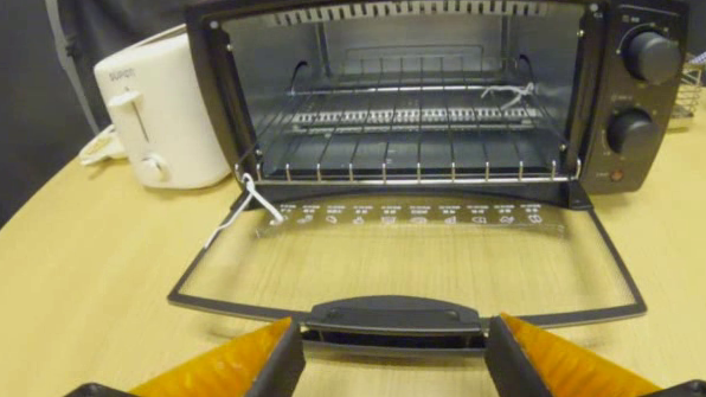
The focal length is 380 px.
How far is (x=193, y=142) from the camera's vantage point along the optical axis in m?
0.312

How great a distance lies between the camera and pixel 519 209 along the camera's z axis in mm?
264

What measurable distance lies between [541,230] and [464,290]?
8.0cm

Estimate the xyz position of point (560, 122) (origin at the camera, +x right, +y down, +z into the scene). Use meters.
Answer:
(0.151, -0.062, 0.243)

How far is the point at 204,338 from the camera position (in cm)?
21.3

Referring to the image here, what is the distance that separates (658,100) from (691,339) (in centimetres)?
18.2

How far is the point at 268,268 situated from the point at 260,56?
18.3 centimetres

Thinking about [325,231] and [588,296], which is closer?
[588,296]

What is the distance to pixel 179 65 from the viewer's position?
0.861 ft

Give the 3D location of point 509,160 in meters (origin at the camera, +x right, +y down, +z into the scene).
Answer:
(0.118, -0.032, 0.269)

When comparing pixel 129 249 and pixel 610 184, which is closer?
pixel 610 184

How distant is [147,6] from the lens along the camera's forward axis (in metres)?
0.573

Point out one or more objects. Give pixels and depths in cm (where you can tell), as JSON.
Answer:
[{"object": "toaster oven", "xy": [435, 83]}, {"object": "door handle", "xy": [393, 317]}, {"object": "rack", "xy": [411, 142]}, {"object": "white toaster", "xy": [162, 113], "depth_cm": 28.5}, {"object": "oven door", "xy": [405, 261], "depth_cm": 24.3}]

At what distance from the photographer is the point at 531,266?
218 millimetres

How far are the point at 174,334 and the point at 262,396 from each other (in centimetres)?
15.4

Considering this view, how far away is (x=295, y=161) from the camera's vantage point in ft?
1.012

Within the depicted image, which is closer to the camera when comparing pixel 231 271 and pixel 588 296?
pixel 588 296

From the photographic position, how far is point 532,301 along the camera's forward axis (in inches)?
7.72
